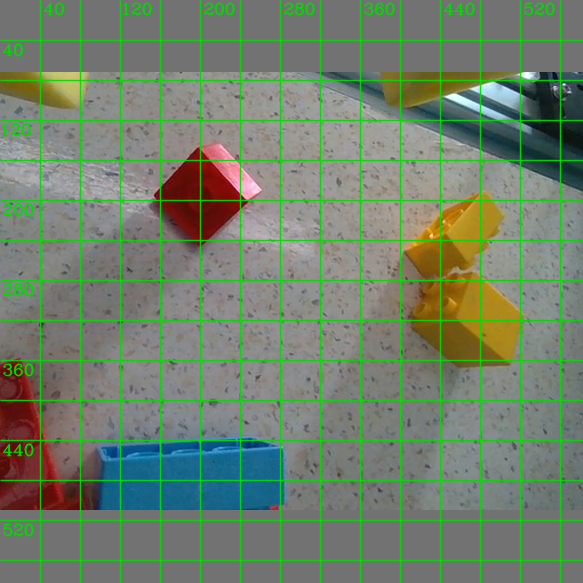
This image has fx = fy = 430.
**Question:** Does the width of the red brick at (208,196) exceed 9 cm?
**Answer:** No.

